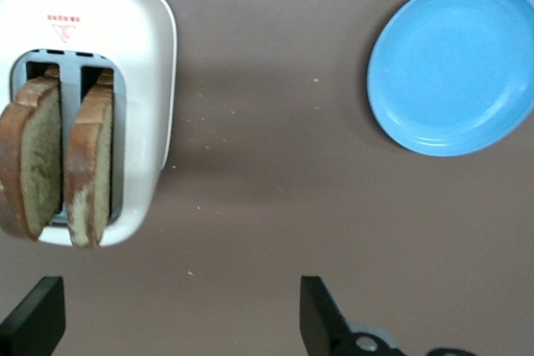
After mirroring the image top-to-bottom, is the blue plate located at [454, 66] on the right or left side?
right
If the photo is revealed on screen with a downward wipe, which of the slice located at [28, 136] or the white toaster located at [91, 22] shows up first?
the white toaster
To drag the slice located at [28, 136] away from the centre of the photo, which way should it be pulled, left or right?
left
